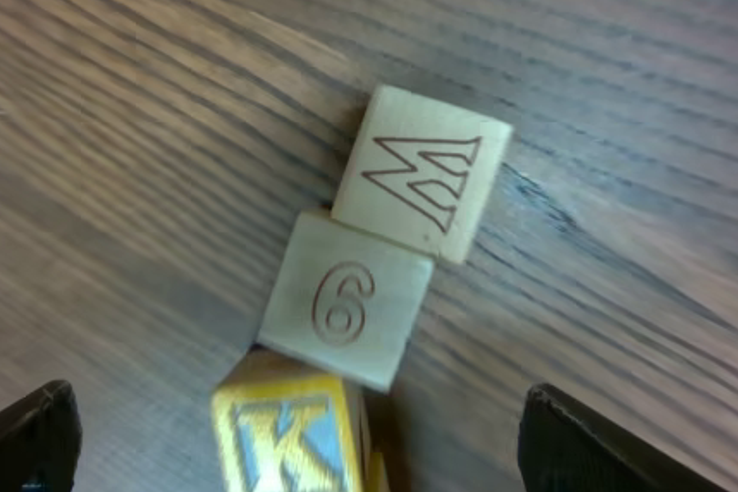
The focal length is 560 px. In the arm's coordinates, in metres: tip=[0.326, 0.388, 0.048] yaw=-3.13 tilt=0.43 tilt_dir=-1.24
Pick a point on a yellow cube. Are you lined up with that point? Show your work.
Yellow cube: pixel (288, 406)
Going straight down, the gripper lands at: (311, 372)
Error right in the picture ≈ -0.005 m
Error up in the picture ≈ -0.008 m
Picture right, in the arm's axes = (cos(yaw), sin(yaw)) = (cos(-3.13), sin(-3.13)) = (-1.000, -0.012)
Picture up, in the arm's axes = (-sin(yaw), cos(yaw)) = (0.012, -1.000)
Move = error right × picture right + error up × picture up = -0.005 × (-1.000, -0.012) + (-0.008) × (0.012, -1.000) = (0.005, 0.008) m
Goal = tip + move = (0.326, 0.388) + (0.005, 0.008) = (0.331, 0.396) m
Length of the move = √(0.005² + 0.008²) = 0.009 m
Lined up (within 0.02 m)? 0.009 < 0.02, so yes
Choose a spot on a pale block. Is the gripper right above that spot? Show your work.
Pale block: pixel (429, 148)
Going straight down, the gripper lands at: (311, 372)
Error right in the picture ≈ 0.024 m
Error up in the picture ≈ 0.047 m
Picture right, in the arm's axes = (cos(yaw), sin(yaw)) = (cos(-3.13), sin(-3.13)) = (-1.000, -0.012)
Picture up, in the arm's axes = (-sin(yaw), cos(yaw)) = (0.012, -1.000)
Move = error right × picture right + error up × picture up = 0.024 × (-1.000, -0.012) + 0.047 × (0.012, -1.000) = (-0.023, -0.047) m
Goal = tip + move = (0.326, 0.388) + (-0.023, -0.047) = (0.303, 0.341) m
Length of the move = √((-0.023)² + (-0.047)²) = 0.052 m
Lined up (within 0.02 m)? 0.052 ≥ 0.02, so no
